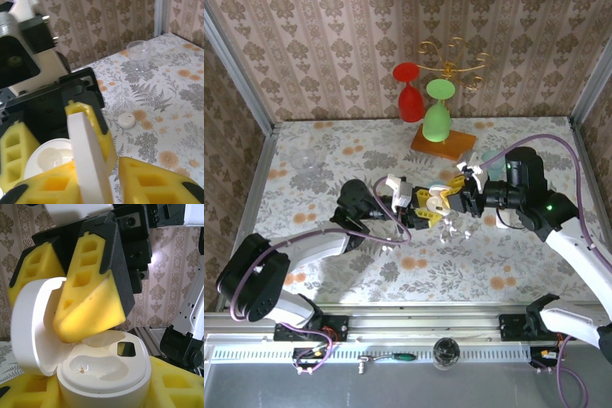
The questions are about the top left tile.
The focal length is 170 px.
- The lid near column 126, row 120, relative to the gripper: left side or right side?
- right
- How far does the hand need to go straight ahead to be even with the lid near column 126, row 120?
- 12.7in
